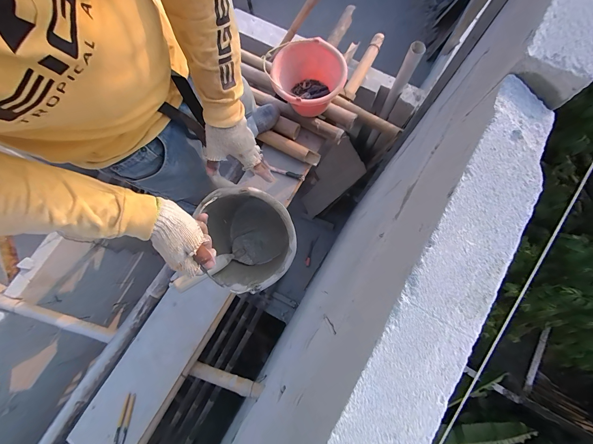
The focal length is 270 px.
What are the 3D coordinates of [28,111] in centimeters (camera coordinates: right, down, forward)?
(-22.8, -9.4, 23.2)

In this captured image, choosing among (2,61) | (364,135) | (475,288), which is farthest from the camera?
(364,135)

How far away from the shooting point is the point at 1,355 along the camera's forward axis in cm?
124.1

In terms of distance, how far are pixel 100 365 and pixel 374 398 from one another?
4.156ft

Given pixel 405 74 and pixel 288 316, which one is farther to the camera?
pixel 288 316

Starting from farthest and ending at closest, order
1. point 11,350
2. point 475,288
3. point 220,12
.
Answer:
point 11,350 > point 220,12 > point 475,288

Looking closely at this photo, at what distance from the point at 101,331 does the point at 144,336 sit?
302 mm

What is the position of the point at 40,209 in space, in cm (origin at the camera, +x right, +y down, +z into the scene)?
(-28.6, -1.4, 30.6)

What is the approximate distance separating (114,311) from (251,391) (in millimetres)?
1437

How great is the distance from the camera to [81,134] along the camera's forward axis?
14.25 inches

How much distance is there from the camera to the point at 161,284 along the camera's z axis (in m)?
1.166

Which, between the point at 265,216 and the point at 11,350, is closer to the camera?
the point at 265,216

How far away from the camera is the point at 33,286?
1276 millimetres

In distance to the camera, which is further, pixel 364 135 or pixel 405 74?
pixel 364 135

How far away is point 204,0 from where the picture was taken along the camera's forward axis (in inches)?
13.45

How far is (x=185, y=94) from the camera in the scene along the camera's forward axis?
51.7 cm

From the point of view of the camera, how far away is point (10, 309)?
48.29 inches

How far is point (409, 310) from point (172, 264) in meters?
0.326

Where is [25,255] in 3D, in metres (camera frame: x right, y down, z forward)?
(-1.278, 0.158, 1.291)

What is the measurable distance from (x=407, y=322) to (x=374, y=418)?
0.084 m

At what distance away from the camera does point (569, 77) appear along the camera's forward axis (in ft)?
0.964

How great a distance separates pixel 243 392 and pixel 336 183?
61.99 inches

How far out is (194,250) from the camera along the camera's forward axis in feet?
1.295
